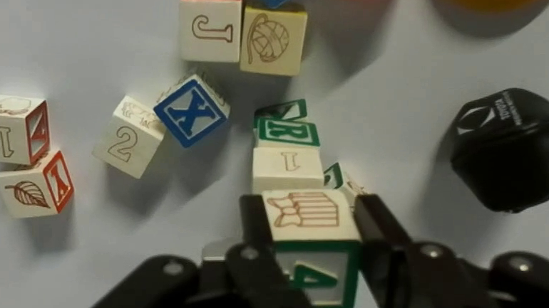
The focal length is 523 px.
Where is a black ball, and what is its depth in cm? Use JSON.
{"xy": [518, 156], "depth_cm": 25.2}
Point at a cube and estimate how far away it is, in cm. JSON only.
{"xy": [304, 213], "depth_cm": 16.6}
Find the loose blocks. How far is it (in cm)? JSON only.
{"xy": [211, 30], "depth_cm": 25.1}
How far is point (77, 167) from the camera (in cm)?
32.9
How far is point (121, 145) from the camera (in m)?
0.285
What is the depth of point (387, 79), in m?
0.287
